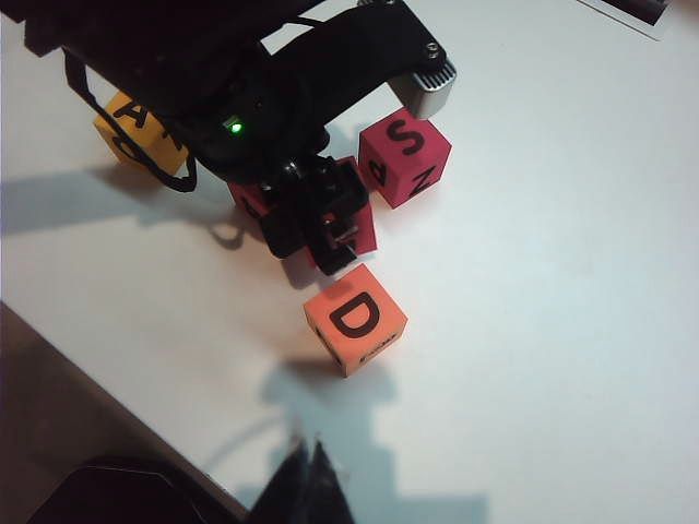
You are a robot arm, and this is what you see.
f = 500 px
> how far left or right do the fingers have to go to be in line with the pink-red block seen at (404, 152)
right by 4 cm
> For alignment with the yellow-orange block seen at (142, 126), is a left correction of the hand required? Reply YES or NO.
YES
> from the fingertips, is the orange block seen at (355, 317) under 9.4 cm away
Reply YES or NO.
NO
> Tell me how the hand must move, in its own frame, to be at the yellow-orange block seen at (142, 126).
left by 16 cm; down by 3 cm; forward by 31 cm
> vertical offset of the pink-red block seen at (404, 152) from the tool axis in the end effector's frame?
down by 4 cm
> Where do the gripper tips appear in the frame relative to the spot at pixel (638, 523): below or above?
above
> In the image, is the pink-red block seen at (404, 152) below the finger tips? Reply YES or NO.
NO
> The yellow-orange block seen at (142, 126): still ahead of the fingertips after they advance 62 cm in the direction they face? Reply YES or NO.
NO
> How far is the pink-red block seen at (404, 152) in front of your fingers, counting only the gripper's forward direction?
30 cm
